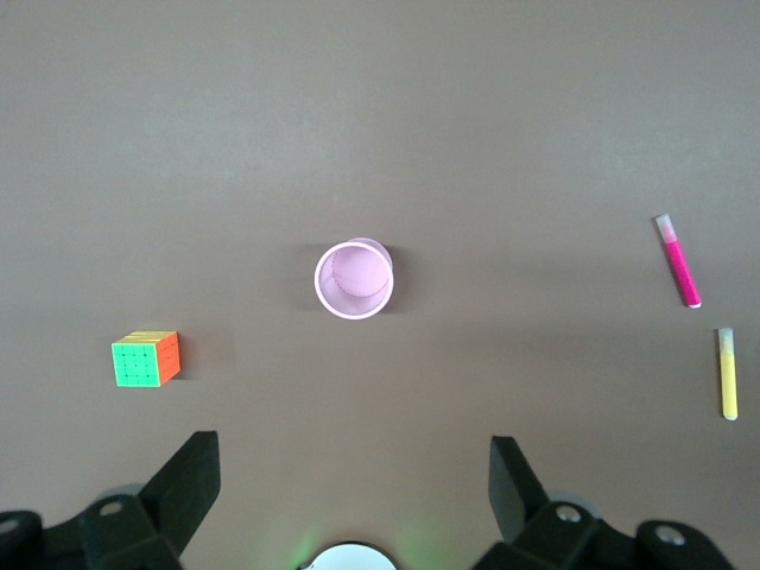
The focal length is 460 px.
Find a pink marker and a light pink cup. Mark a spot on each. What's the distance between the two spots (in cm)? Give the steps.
Pink marker: at (677, 254), depth ≈ 59.1 cm
Light pink cup: at (354, 272), depth ≈ 61.6 cm
Offset in the image plane ≈ 42.0 cm
Depth offset = 61.6 - 59.1 = 2.5 cm
Total distance = sqrt(offset in the image plane^2 + depth offset^2) = sqrt(42.0^2 + 2.5^2) = 42.1 cm
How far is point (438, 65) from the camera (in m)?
0.57
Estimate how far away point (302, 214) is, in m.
0.61
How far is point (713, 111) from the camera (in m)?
0.56
